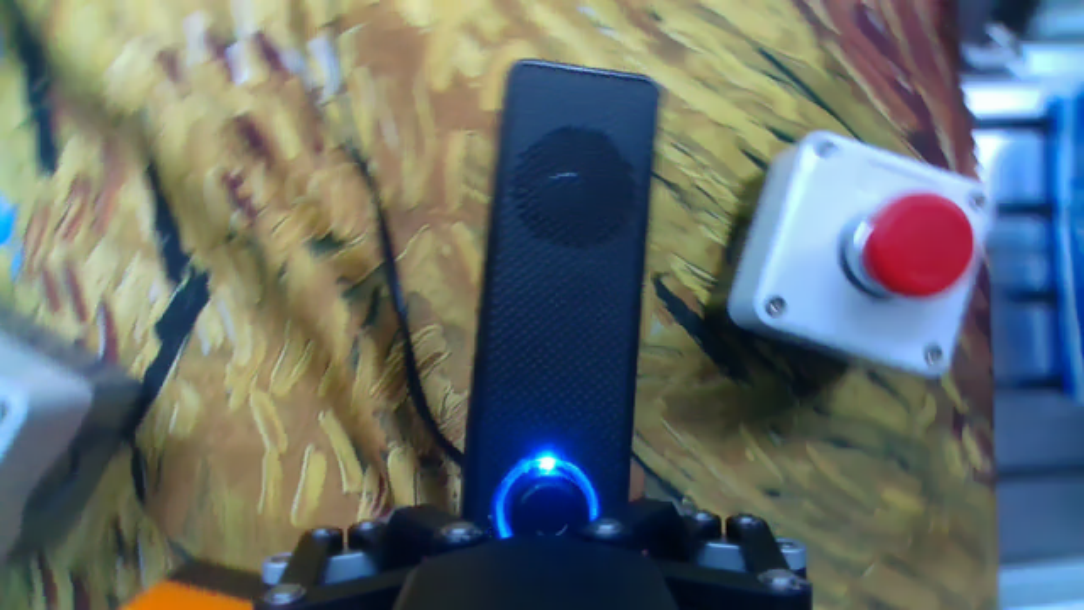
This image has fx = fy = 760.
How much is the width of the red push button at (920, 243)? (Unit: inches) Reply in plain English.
The width of the red push button at (920, 243) is 1.3 in.
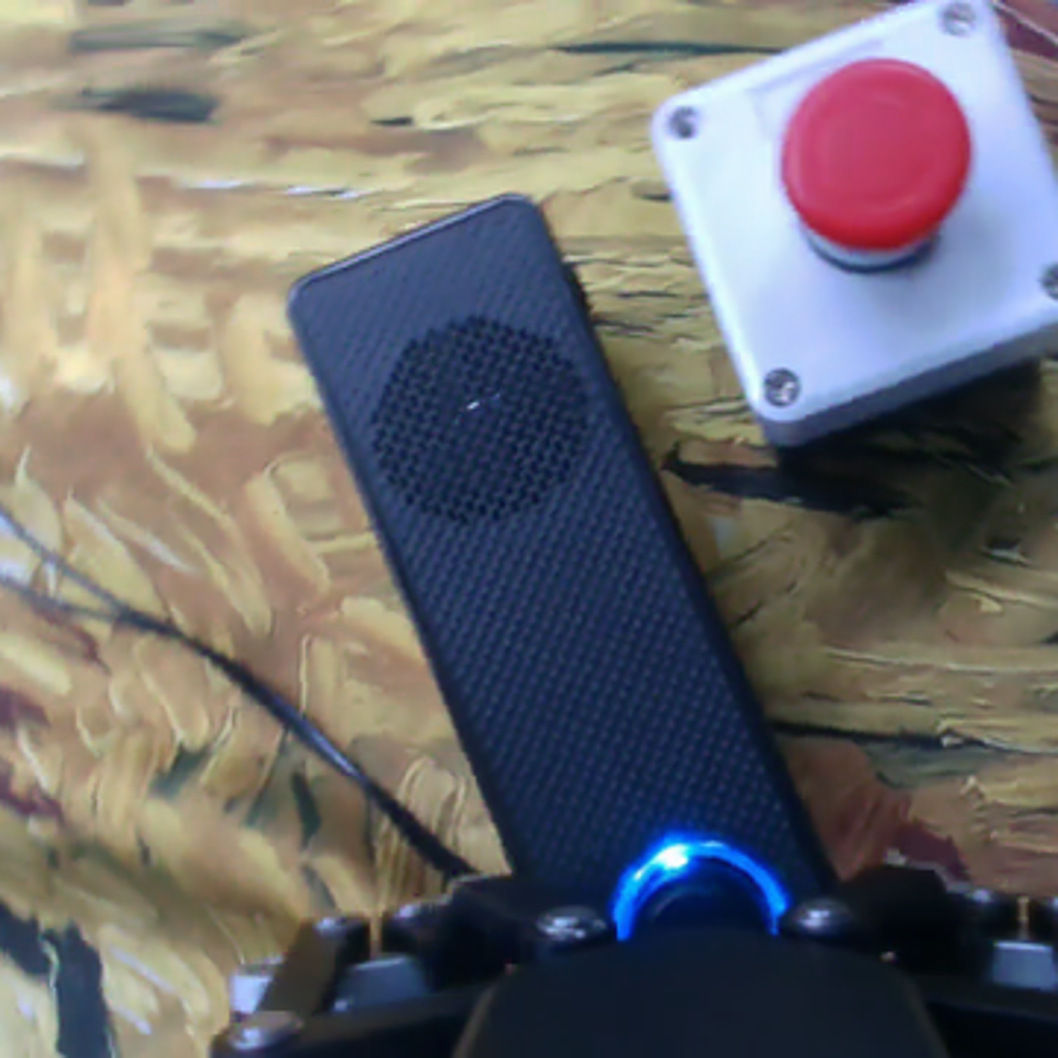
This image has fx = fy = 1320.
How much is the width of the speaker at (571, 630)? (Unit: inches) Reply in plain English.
The width of the speaker at (571, 630) is 2.2 in.
